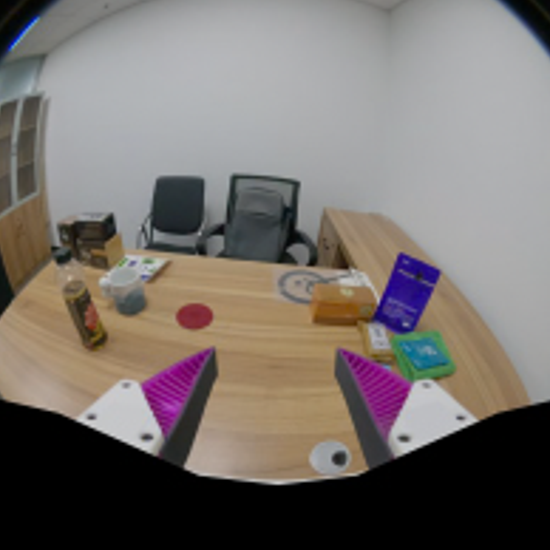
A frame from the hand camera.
- the bottle observed depth: 0.37 m.
- red coaster pixel: x=194, y=313
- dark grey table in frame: NO.
- table pixel: x=245, y=355
- the purple box range from camera: 0.56 m.
